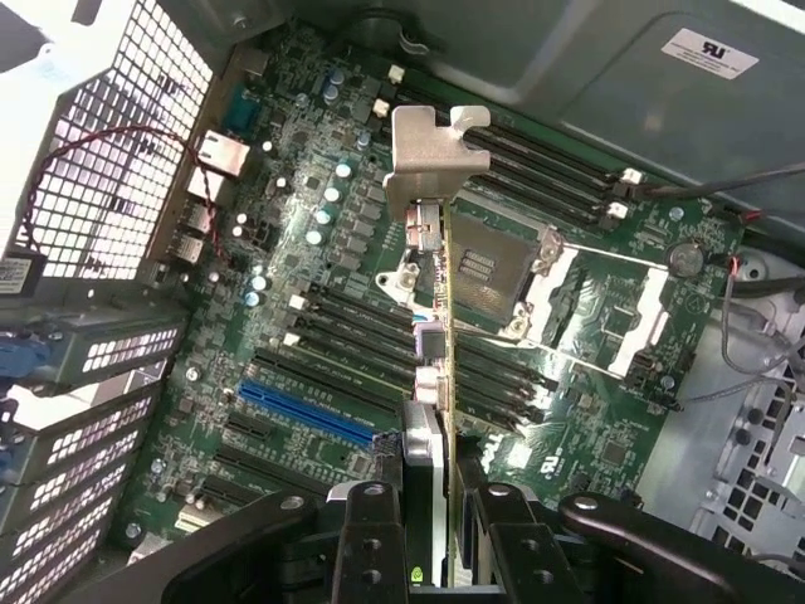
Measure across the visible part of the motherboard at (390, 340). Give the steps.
Physical size: about 29.9 cm
Opposite edges: (178, 271), (659, 429)
Size in pixels = sqrt((659 - 178)^2 + (429 - 271)^2) = 506 px
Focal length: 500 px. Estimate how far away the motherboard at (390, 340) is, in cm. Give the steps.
Depth = focal length * physical size / size in pixels = 500 * 29.9 / 506 = 29.5 cm
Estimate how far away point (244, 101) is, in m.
0.276
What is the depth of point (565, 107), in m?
0.263
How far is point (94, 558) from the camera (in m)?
0.280
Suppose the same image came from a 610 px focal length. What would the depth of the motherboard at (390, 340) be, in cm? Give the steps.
Depth = focal length * physical size / size in pixels = 610 * 29.9 / 506 = 36.0 cm
